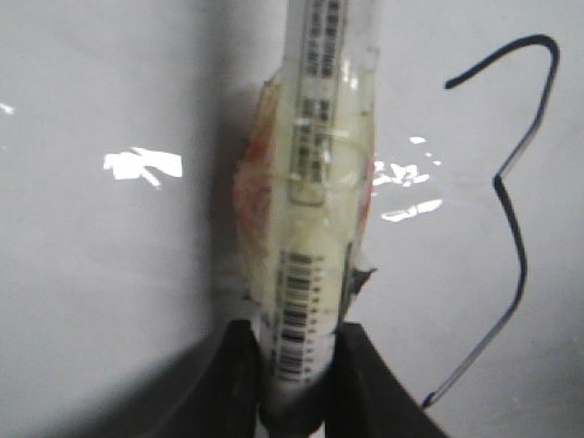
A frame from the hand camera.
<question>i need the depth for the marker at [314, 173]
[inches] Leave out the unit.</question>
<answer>3</answer>
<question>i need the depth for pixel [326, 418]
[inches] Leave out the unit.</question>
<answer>4</answer>
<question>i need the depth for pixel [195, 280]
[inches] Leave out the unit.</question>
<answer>5</answer>
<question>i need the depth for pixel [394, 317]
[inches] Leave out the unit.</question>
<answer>5</answer>
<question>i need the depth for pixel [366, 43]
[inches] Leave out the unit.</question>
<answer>3</answer>
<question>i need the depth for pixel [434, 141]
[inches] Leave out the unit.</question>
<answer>5</answer>
